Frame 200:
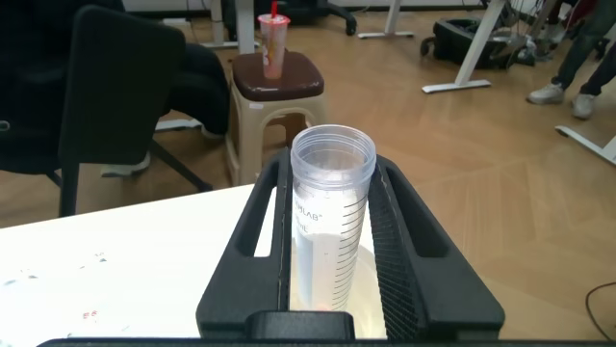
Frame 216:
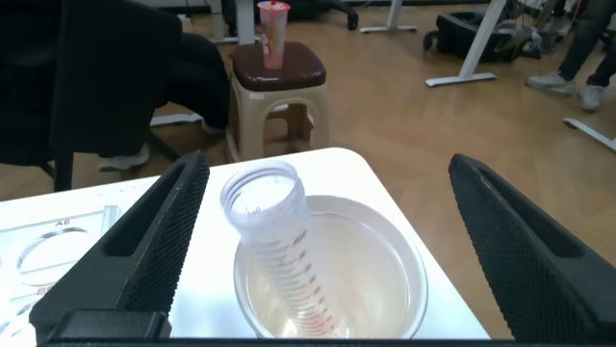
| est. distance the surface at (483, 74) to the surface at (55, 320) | 8.2 feet |
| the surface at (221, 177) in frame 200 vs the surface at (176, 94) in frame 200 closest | the surface at (176, 94) in frame 200 |
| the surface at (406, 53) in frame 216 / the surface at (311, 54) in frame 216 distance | 5.1 feet |
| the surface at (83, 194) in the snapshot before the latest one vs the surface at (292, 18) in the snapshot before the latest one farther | the surface at (292, 18) in the snapshot before the latest one |
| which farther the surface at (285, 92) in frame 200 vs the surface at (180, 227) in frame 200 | the surface at (285, 92) in frame 200 |
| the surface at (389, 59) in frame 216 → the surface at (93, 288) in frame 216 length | 8.0 feet |
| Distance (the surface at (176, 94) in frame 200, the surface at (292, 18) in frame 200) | 6.5 feet |
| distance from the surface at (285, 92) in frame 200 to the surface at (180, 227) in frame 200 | 2.5 feet |
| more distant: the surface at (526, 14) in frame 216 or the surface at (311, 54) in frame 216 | the surface at (526, 14) in frame 216 |
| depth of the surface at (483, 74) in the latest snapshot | 6.9 feet |
